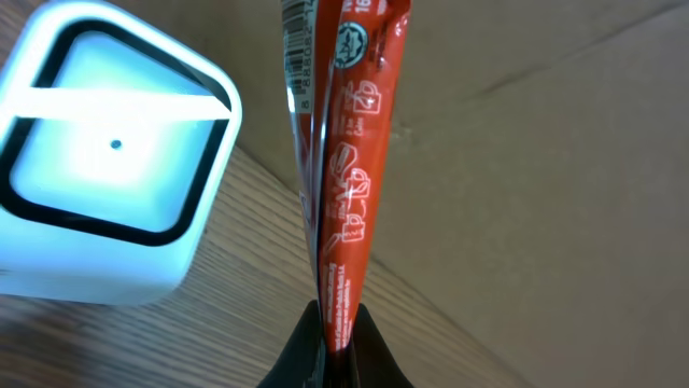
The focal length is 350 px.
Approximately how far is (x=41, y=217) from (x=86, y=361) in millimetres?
92

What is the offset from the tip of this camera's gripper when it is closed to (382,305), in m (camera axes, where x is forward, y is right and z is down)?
(0.246, 0.041, 0.076)

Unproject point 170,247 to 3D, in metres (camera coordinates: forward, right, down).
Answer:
(0.159, -0.078, 0.025)

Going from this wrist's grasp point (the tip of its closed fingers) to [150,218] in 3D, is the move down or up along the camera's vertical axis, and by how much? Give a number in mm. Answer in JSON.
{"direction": "up", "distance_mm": 23}

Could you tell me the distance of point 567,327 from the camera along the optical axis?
360 millimetres

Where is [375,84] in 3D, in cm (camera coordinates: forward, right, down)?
(6.8, 0.7, -2.1)

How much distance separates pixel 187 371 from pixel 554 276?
29.3cm

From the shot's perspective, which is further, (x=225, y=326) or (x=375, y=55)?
(x=225, y=326)

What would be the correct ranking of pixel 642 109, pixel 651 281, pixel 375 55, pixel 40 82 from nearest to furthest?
pixel 375 55
pixel 40 82
pixel 642 109
pixel 651 281

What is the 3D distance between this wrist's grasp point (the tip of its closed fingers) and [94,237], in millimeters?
111

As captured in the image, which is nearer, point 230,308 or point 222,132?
point 222,132

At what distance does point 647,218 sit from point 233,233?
0.277 m

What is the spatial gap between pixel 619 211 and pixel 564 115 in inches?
3.53

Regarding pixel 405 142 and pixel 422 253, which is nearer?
pixel 405 142

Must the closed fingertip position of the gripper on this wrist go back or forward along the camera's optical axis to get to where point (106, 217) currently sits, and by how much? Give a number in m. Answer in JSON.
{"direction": "forward", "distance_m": 0.050}

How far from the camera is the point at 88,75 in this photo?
139mm

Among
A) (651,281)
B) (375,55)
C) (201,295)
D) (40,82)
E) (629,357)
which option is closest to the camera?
(375,55)

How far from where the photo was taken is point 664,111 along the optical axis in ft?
0.558

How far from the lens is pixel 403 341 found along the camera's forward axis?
348mm

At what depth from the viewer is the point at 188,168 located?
168 mm

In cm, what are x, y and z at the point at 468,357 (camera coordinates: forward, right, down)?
(42.5, 15.6, 20.2)

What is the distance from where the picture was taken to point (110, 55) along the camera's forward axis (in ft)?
0.472

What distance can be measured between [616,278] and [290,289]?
0.857 ft

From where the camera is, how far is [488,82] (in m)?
0.184

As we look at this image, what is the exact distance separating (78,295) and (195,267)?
69 millimetres

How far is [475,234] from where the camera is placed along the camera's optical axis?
0.286 meters

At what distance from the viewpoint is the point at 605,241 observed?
9.84 inches
